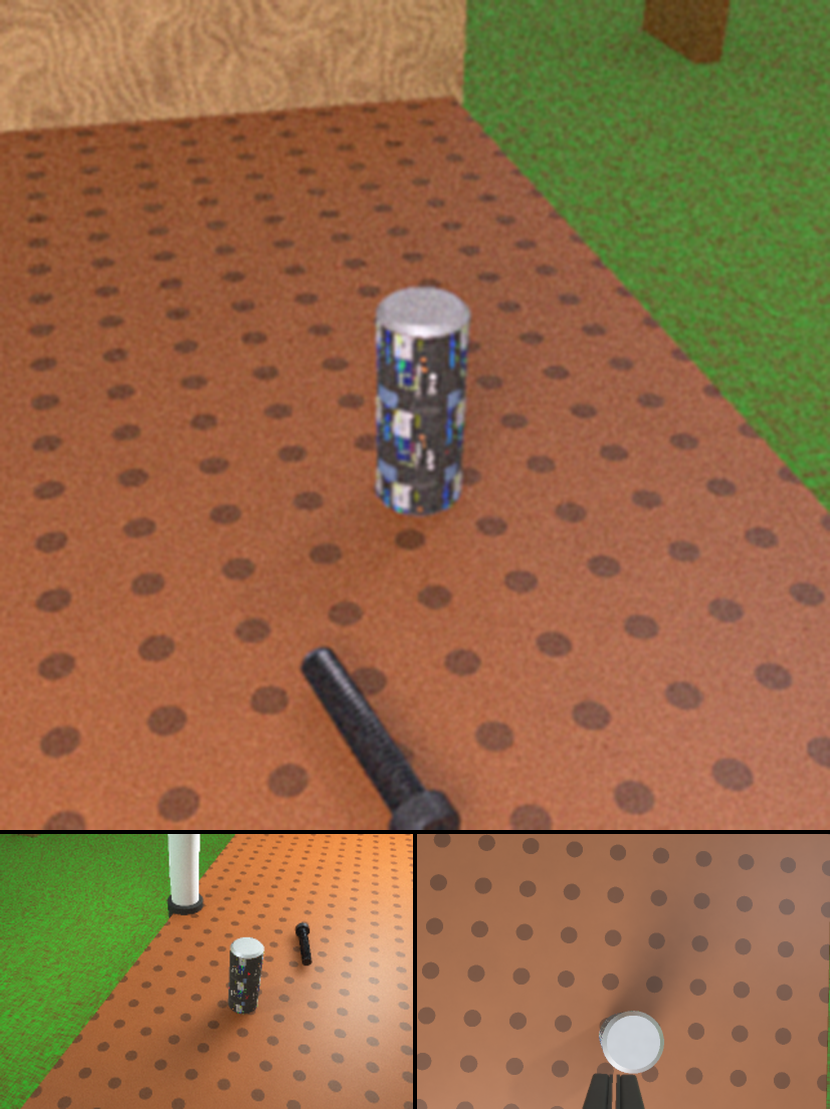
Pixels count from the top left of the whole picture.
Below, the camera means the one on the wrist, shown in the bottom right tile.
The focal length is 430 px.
**Question:** Along the gripper's pointing direction, how far is the fingertip plane from the can at (631, 1040)? In inches, please.
**Answer:** 8.5 inches

**Question:** The can at (631, 1040) sideways from the fingers: how far? In inches, please.
**Answer:** Right 0.5 inches

